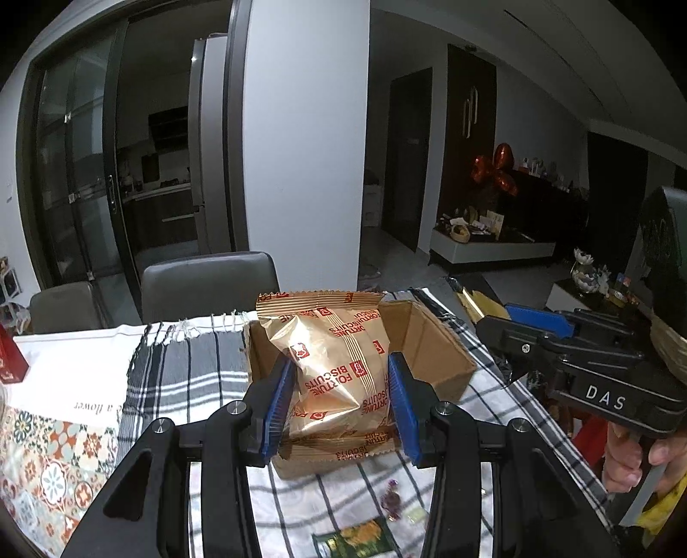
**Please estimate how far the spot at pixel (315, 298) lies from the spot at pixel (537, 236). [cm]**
approx 356.2 cm

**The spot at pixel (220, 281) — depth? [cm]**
I'd estimate 59.1 cm.

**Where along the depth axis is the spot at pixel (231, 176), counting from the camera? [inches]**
I'd say 41.9 in.

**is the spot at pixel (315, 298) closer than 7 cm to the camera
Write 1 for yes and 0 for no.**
0

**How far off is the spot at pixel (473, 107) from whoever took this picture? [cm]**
Around 176.5 cm.

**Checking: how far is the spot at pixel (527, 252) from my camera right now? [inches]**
Estimated at 97.1 in.

